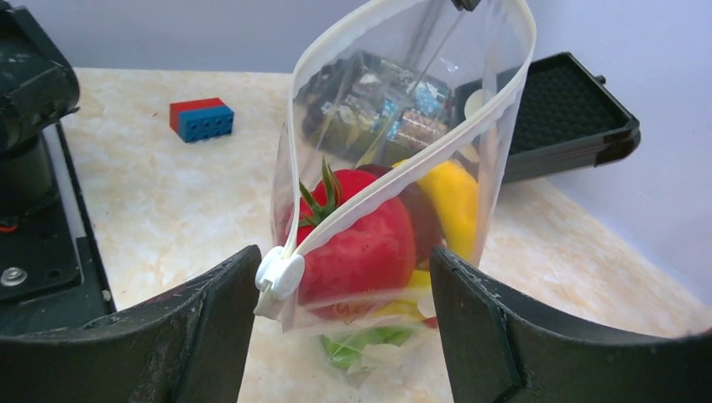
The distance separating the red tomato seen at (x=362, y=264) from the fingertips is 0.022 m.
